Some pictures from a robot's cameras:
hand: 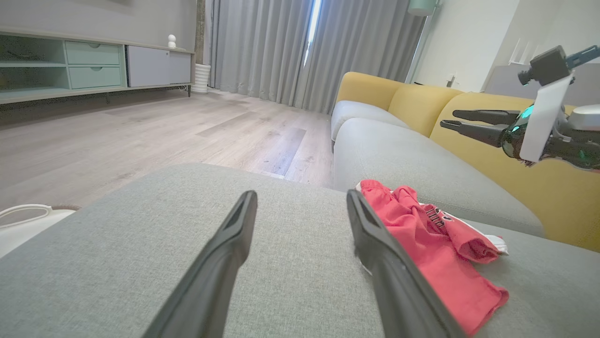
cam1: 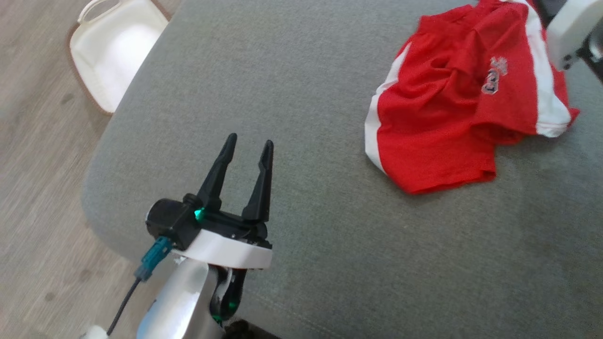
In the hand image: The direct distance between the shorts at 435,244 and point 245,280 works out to 24.2 cm.
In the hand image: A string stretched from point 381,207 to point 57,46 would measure 199.7 cm.
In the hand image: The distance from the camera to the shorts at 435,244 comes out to 29.5 cm.
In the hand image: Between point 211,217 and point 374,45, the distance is 362.5 cm.
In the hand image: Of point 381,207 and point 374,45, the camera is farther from point 374,45.
